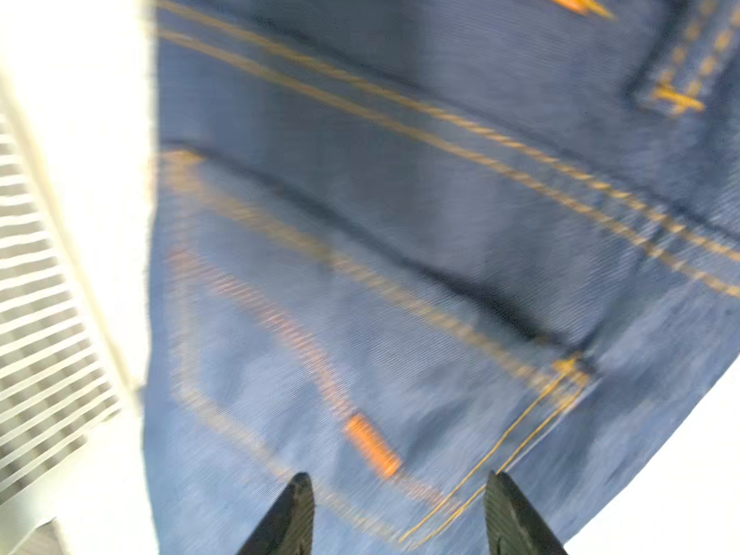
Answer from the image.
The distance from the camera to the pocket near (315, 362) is 0.17 m.
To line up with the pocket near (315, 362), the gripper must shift left.
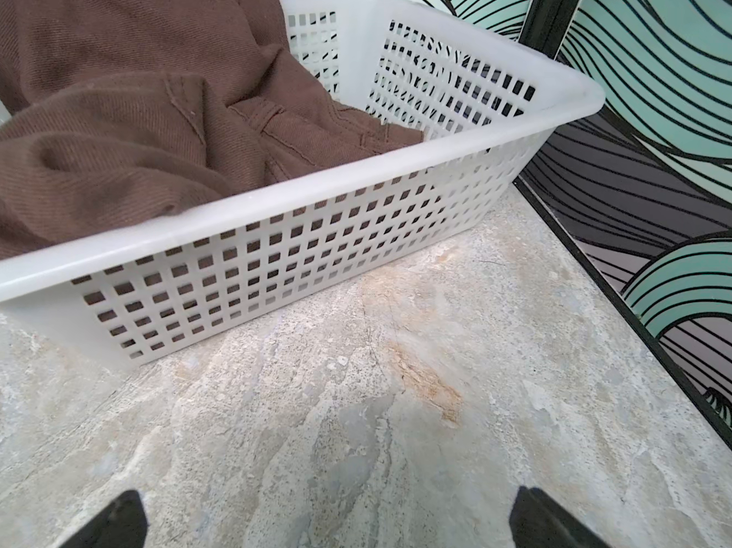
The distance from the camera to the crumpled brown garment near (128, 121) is 0.16 m.
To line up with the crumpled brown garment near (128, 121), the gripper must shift left.
